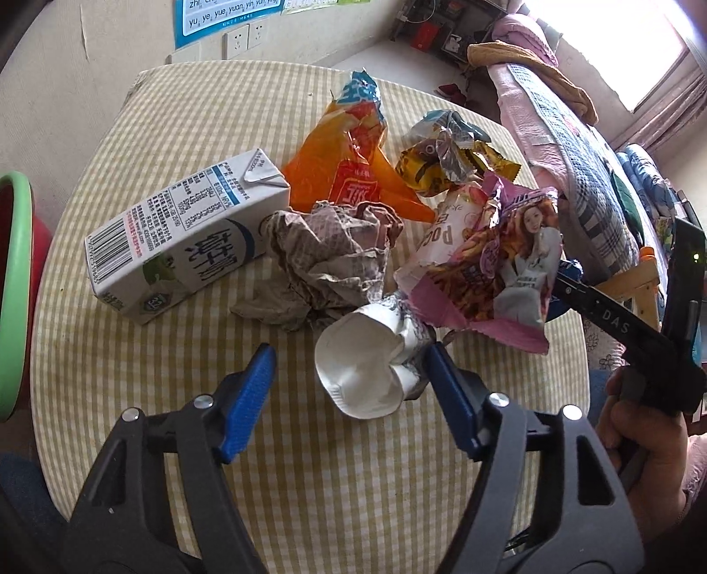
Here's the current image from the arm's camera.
1. So how far away from us is point (385, 285) in this picture?
~18 centimeters
2. nearer the camera? point (277, 327) or point (510, 69)
point (277, 327)
3. Tell me if point (476, 383) is beyond 11 centimeters from the camera. (Y/N)
N
4. how far is it point (476, 383) to point (385, 285)
~11 centimeters
5. Camera distance of point (285, 361)?
~15 centimeters
6. Less than 7 centimeters between the lens and point (150, 383)? (Y/N)
N
